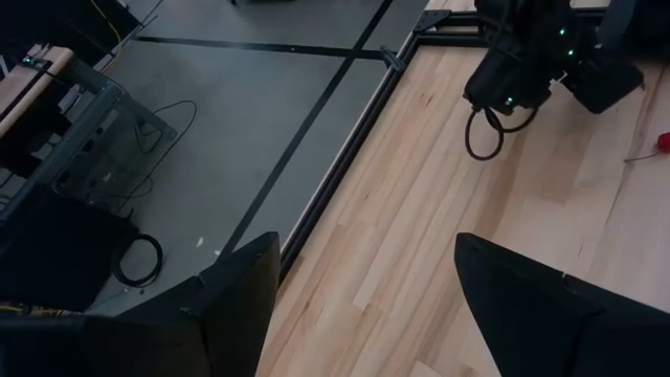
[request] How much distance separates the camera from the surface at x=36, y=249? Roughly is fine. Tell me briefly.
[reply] Around 6 ft.
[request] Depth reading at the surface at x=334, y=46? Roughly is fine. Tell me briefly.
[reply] About 8 ft from the camera.
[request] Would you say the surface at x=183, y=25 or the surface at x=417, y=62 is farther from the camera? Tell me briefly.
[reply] The surface at x=183, y=25 sits farther back.
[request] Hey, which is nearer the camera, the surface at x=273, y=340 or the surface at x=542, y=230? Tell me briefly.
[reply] The surface at x=542, y=230 is closest.
